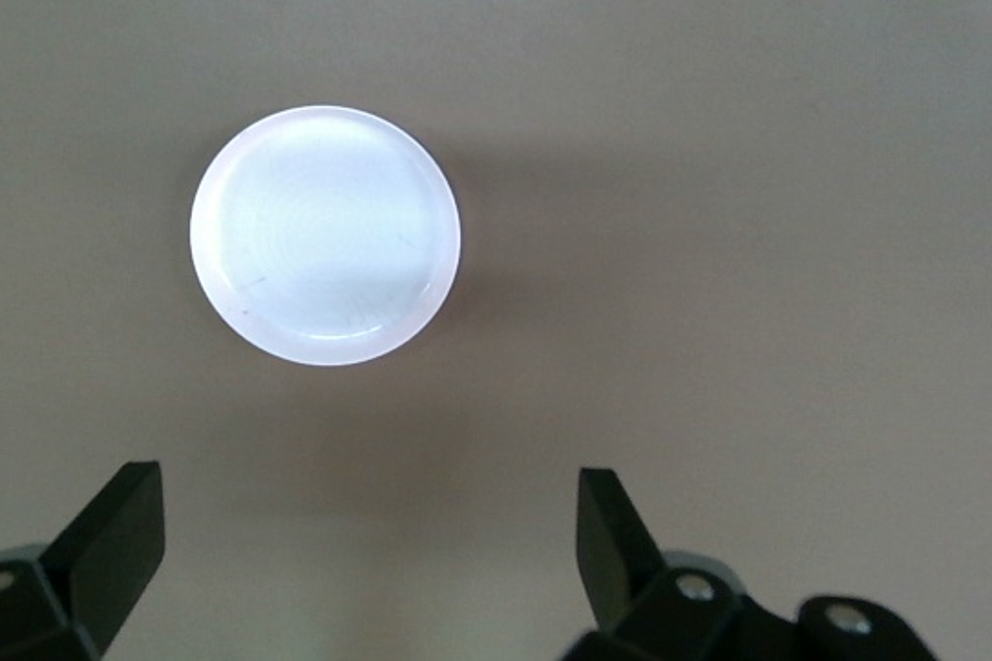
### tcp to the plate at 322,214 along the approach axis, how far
Estimated 34 centimeters.

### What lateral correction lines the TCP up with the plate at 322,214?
Maybe 6 centimeters left.

